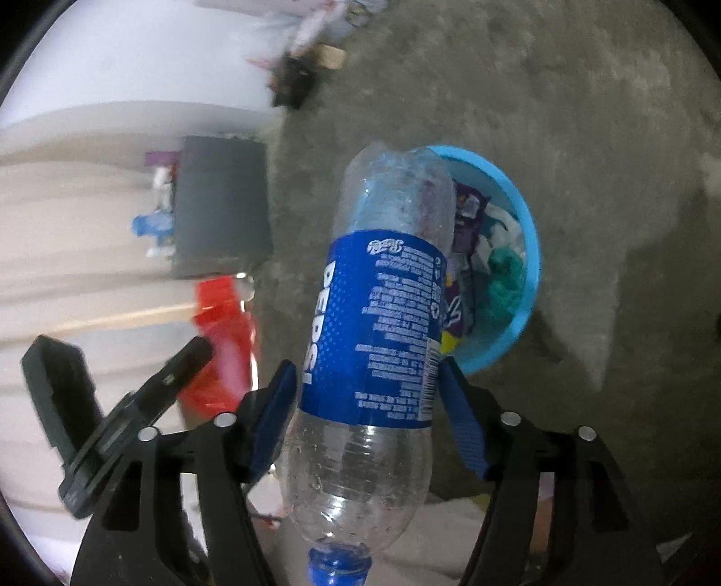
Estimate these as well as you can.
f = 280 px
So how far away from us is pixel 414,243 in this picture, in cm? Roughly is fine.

11 cm

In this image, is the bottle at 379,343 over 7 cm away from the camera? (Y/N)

Y

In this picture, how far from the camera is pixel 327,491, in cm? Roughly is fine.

9 cm

